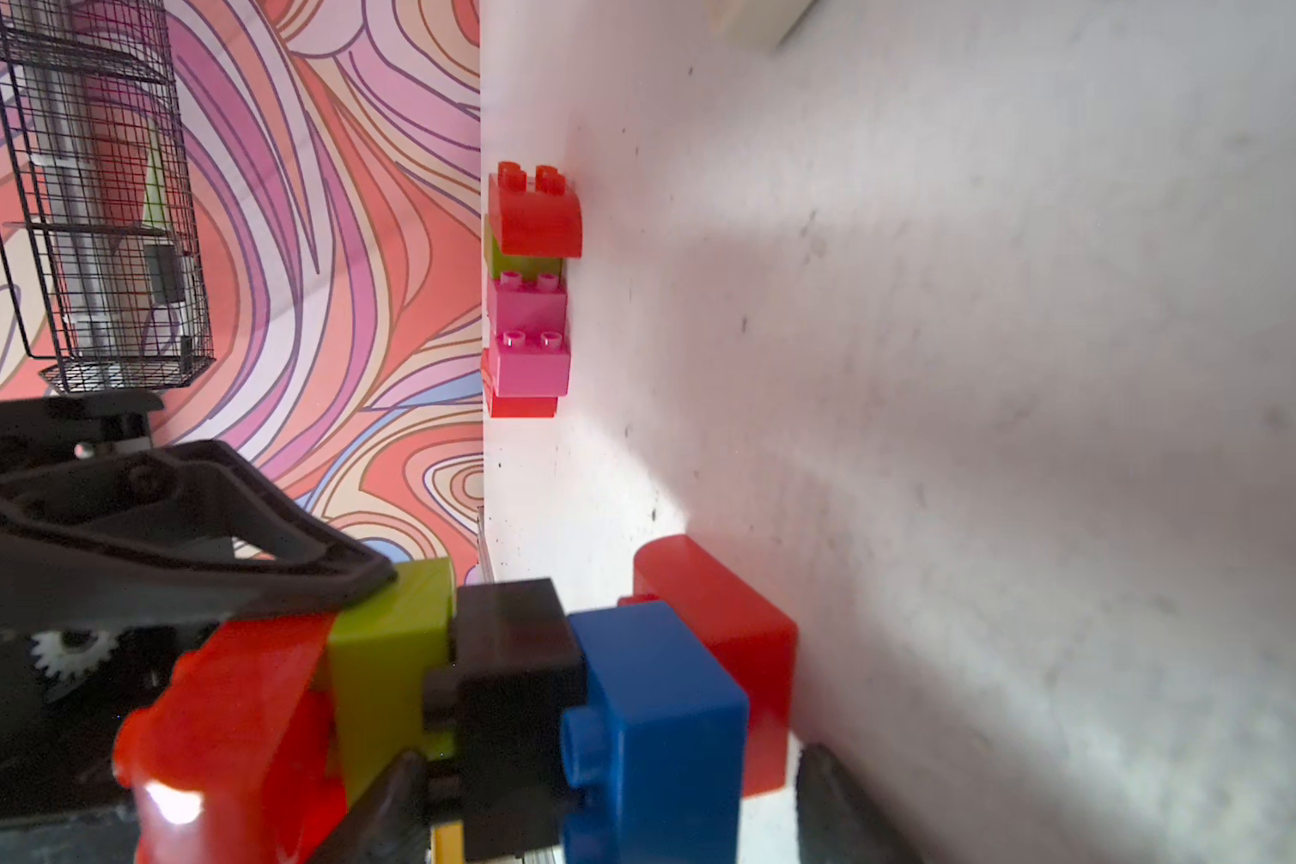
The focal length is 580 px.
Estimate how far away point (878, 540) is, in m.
0.084
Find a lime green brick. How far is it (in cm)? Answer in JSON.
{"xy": [391, 641], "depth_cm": 9.7}
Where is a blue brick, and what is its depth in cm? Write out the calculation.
Location: (654, 738)
Edge pixels: (562, 758), (742, 772)
Size in pixels = sqrt((742 - 562)^2 + (772 - 758)^2) = 181 px
True size: about 2.6 cm
Depth = focal length * true size / size in pixels = 580 * 2.6 / 181 = 8.3 cm
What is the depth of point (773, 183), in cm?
10.4
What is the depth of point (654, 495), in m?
0.170
